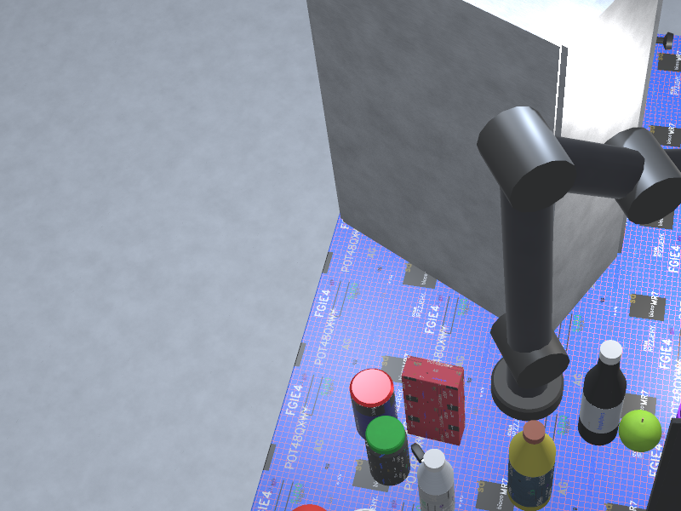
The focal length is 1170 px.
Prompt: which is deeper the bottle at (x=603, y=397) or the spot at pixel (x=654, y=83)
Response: The spot at pixel (x=654, y=83)

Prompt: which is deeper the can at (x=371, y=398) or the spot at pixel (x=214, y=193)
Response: The spot at pixel (x=214, y=193)

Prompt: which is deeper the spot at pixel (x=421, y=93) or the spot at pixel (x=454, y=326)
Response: The spot at pixel (x=454, y=326)

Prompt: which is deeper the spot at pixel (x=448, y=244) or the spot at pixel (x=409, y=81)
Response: The spot at pixel (x=448, y=244)

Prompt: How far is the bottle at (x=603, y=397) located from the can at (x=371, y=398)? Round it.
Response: 0.3 m

